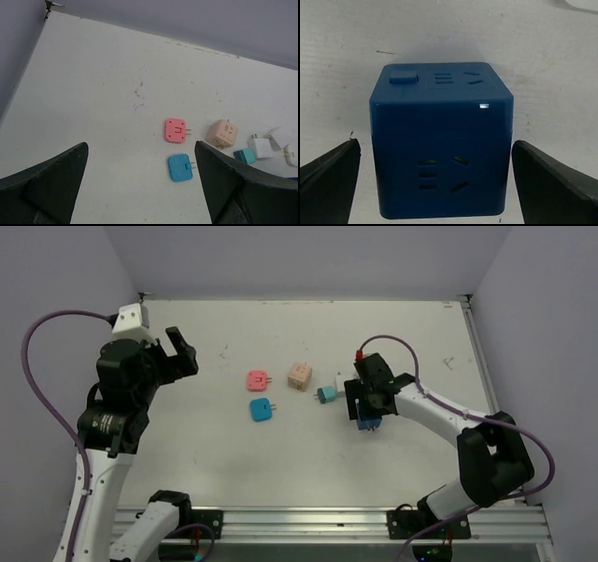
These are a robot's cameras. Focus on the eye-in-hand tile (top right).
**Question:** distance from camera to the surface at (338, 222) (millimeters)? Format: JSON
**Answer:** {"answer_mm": 118}

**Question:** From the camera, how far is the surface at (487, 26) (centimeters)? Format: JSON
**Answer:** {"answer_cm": 17}

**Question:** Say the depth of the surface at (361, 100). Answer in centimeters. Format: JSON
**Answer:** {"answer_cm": 18}

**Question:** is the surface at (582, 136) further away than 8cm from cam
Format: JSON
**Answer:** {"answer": true}

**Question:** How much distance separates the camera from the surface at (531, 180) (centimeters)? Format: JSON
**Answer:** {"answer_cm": 12}

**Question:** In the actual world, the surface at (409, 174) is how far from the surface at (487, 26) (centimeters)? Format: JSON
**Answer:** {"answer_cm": 9}

